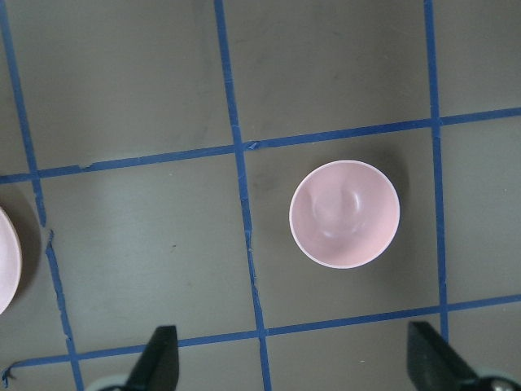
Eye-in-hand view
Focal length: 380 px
estimated depth of the bowl near (344, 208): 45.8 cm
alignment offset from the tool axis to the bowl near (344, 208): Right by 8.5 cm, then up by 1.3 cm
